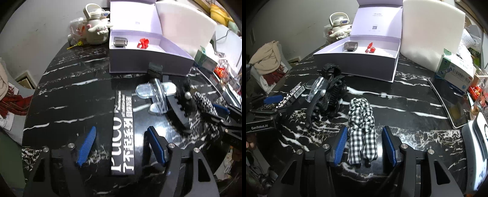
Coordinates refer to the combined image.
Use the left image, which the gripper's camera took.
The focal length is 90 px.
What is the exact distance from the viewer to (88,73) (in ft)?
0.667

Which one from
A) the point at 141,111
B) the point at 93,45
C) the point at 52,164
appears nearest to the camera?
the point at 52,164

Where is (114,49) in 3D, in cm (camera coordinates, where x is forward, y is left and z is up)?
(15.7, 1.1, 10.2)

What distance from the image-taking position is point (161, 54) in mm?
166

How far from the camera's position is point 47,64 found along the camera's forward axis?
1.681 ft

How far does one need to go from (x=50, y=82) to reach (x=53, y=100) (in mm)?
75

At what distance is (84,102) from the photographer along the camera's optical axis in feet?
0.502

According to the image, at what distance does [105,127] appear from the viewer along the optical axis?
0.418 ft

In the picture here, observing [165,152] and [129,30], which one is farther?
[129,30]

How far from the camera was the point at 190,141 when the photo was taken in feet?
0.363

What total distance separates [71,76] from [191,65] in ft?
1.035

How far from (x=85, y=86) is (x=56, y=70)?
147 millimetres

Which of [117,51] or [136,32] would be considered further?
[136,32]

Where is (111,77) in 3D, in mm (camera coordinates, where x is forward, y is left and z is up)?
(192, 19, 52)

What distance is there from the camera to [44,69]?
1.714 feet

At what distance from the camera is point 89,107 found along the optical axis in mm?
147

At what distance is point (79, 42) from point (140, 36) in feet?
0.853
